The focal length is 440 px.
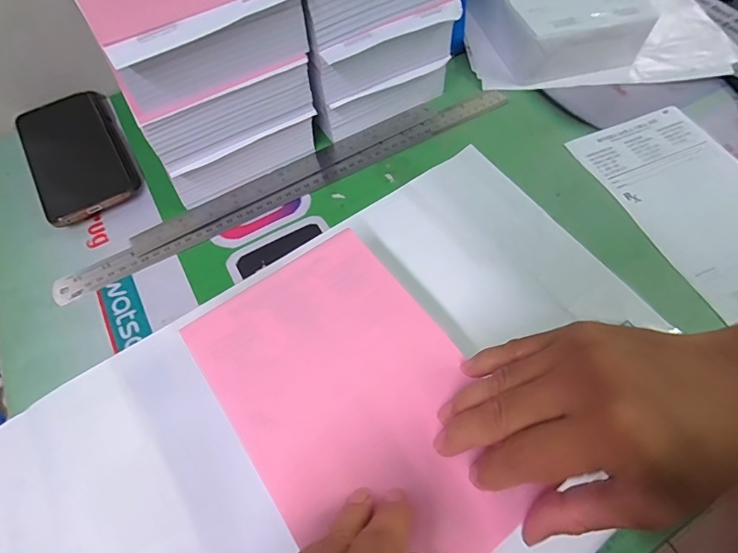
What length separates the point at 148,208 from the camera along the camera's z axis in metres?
0.41

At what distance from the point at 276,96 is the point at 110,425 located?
28.1cm

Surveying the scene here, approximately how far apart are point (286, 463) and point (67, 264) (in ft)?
0.94

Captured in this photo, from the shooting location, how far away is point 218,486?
28.6 cm

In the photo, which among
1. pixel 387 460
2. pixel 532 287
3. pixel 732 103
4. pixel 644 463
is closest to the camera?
pixel 644 463

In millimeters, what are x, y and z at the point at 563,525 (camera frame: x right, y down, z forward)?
(91, 117, 206)

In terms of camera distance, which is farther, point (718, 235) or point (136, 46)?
point (718, 235)

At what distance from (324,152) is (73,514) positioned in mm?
352

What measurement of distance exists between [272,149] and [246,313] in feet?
0.62

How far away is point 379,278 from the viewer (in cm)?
30.0

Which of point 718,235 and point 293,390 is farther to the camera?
point 718,235

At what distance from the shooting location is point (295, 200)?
0.41 metres

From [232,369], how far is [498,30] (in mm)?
465

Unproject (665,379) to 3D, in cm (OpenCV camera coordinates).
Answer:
(12.2, 4.2, 18.1)

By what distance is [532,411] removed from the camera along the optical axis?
0.20 m

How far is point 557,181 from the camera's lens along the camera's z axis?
413 mm

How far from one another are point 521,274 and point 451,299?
0.06 metres

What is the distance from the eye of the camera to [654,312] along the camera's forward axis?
0.34 m

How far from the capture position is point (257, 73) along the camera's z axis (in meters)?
0.34

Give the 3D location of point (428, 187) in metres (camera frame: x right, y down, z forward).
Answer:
(0.056, -0.083, 0.408)

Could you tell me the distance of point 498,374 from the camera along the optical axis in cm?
23.0

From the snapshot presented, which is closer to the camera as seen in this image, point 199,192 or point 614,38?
point 199,192

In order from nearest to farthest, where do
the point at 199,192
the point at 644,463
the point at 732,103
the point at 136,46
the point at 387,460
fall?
the point at 644,463 < the point at 387,460 < the point at 136,46 < the point at 199,192 < the point at 732,103
